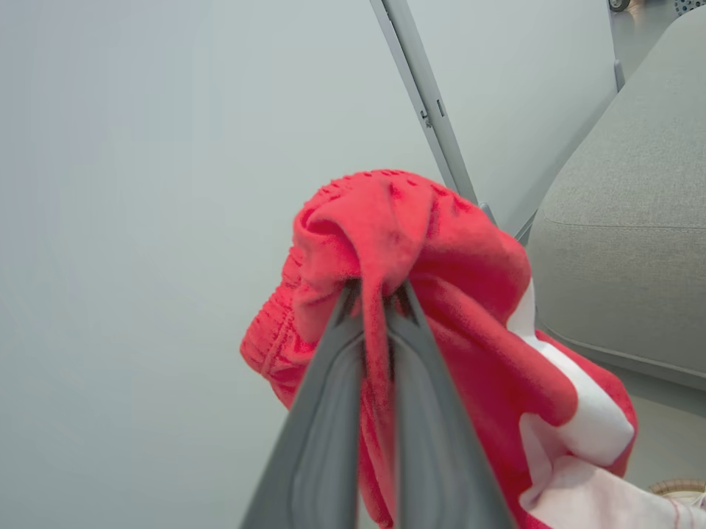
Prompt: What is the depth value of pixel (x=639, y=347)? I need it in inches. No need to be exact.
Response: 18 inches

Prompt: What is the depth value of pixel (x=181, y=466)? I need it in inches. No need to be exact.
Response: 18 inches

Prompt: What is the depth value of pixel (x=59, y=52)? I need it in inches. No need to be exact.
Response: 13 inches

Prompt: What is the depth value of pixel (x=12, y=381)? I need it in inches. No need to be exact.
Response: 14 inches

Prompt: What is the depth value of pixel (x=576, y=229)? I need it in inches. No need to be exact.
Response: 18 inches

Prompt: What is the depth value of pixel (x=18, y=314)? I need it in inches. No need to be exact.
Response: 14 inches

Prompt: Taking 40 inches as the threshold, is pixel (x=625, y=198) beyond it from the camera?
Response: nope

Prompt: Please compute the straight-line distance between pixel (x=639, y=347) and pixel (x=576, y=229). I need it in inches. No need to be exact.
Response: 7 inches

